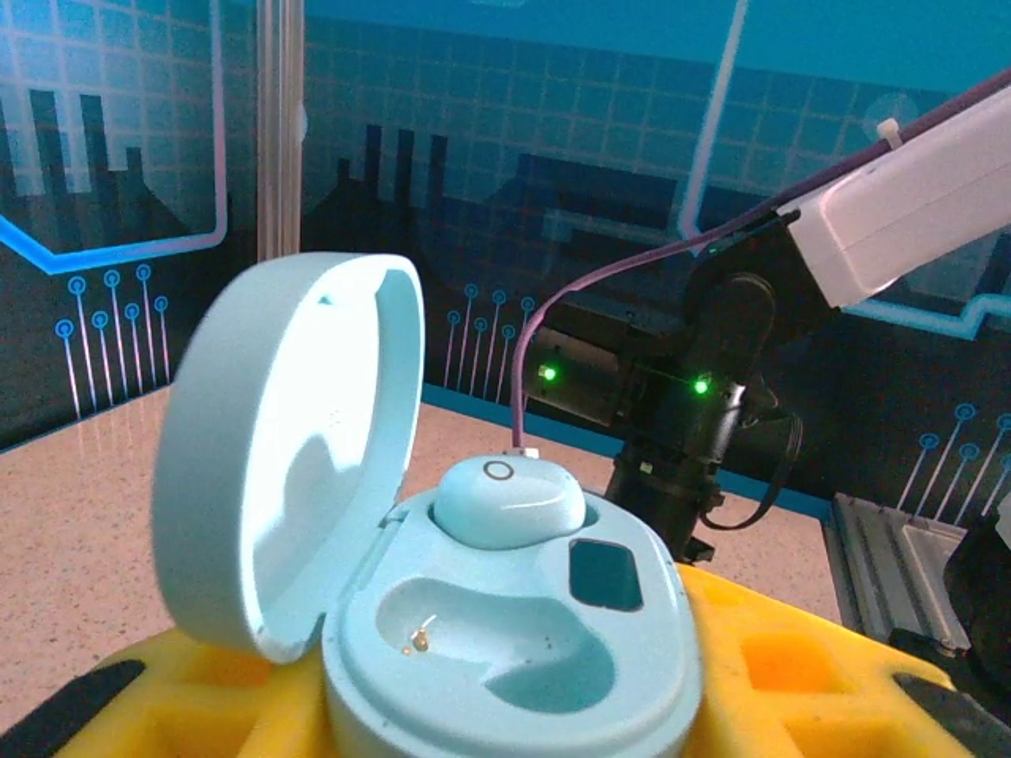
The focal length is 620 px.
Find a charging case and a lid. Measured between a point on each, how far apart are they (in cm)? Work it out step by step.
Charging case: pixel (556, 646), depth ~ 7.2 cm
Lid: pixel (293, 414), depth ~ 8.7 cm
Gap in the image plane ~ 4.5 cm
Depth gap = 8.7 - 7.2 = 1.5 cm
Distance = sqrt(gap in the image plane**2 + depth gap**2) = sqrt(4.5**2 + 1.5**2) = 4.7 cm
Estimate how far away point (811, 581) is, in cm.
52.6
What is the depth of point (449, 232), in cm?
73.6
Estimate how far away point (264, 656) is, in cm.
6.4
